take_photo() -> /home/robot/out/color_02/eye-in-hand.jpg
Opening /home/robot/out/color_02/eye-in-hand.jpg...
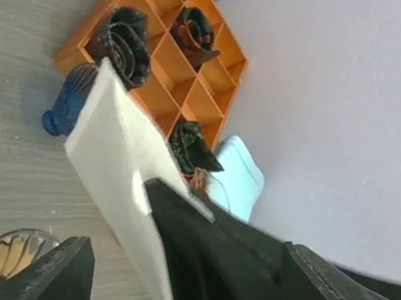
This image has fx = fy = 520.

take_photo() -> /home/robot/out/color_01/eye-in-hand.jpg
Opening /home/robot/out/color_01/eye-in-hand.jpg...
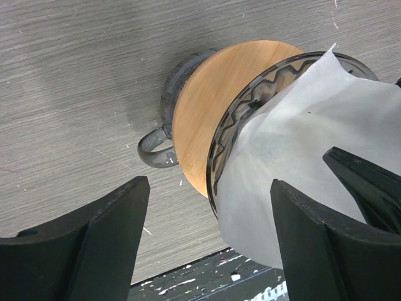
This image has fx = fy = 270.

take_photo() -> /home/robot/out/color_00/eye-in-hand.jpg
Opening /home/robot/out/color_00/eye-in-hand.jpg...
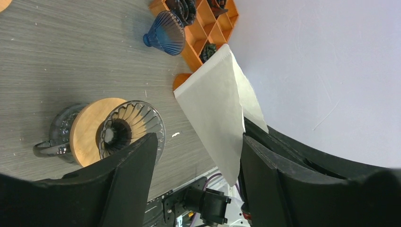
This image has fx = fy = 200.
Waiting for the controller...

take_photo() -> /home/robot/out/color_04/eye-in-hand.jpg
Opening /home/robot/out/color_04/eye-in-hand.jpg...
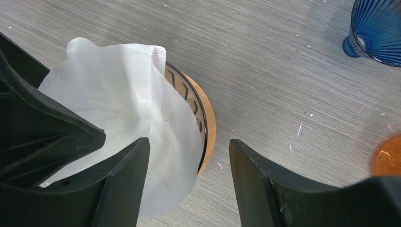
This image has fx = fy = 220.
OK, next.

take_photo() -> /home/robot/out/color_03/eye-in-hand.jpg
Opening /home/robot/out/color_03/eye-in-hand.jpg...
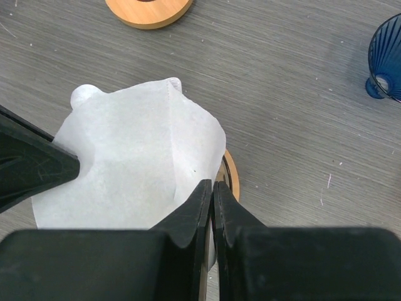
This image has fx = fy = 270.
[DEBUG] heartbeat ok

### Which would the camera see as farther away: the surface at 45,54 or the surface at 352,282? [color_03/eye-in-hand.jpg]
The surface at 45,54, I'd say.

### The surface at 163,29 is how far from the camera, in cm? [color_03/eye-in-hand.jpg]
Depth: 36.0 cm.

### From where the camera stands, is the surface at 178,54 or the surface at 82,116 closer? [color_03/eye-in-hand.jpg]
Looks like the surface at 82,116.

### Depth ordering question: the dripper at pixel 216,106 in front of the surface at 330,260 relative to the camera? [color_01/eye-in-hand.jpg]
nope

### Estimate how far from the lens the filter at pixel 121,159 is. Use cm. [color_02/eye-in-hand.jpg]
I'd estimate 21.0 cm.

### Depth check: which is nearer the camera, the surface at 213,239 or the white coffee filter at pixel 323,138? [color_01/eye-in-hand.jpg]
The white coffee filter at pixel 323,138 is in front.

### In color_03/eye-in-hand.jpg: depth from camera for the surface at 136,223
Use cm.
Depth: 15.2 cm.

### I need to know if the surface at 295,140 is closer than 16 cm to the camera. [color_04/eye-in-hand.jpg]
nope

